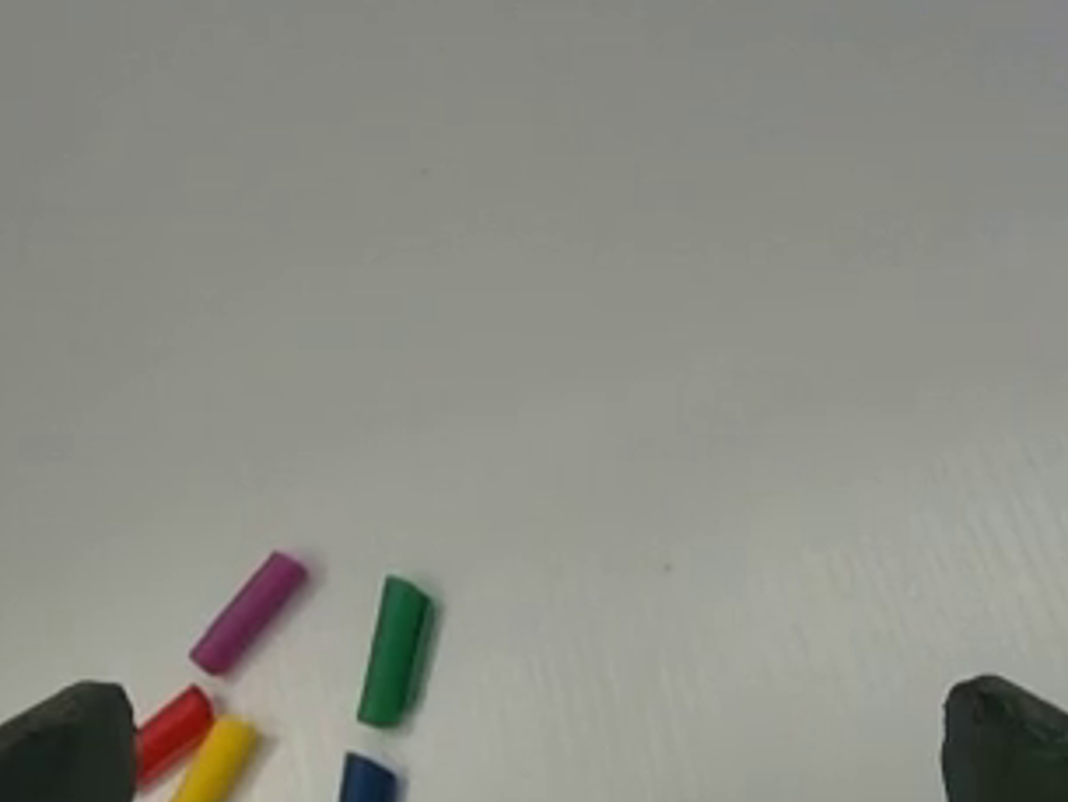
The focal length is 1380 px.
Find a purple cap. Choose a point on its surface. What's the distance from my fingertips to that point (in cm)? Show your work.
Where the fingertips would meet: pixel (534, 711), depth ≈ 15.0 cm
Purple cap: pixel (278, 583), depth ≈ 40.0 cm
Forward = object depth − fingertip depth = 40.0 − 15.0 = 25.0 cm
Right of the fingertips ≈ -7.6 cm
Down from the fingertips ≈ -1.1 cm
Straight-line distance = √(forward² + right² + down²) = √(25.0² + (-7.6)² + (-1.1)²) = 26.2 cm
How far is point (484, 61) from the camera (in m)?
0.452
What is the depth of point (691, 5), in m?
0.434
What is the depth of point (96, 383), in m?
0.456
